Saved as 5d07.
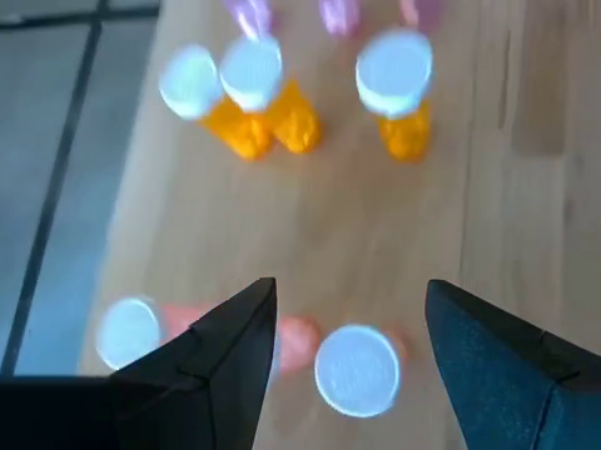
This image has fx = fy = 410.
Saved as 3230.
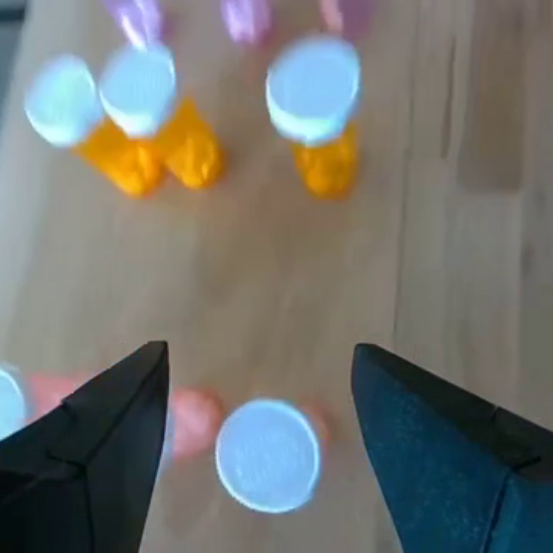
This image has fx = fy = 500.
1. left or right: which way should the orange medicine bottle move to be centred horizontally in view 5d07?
right
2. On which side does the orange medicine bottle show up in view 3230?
left
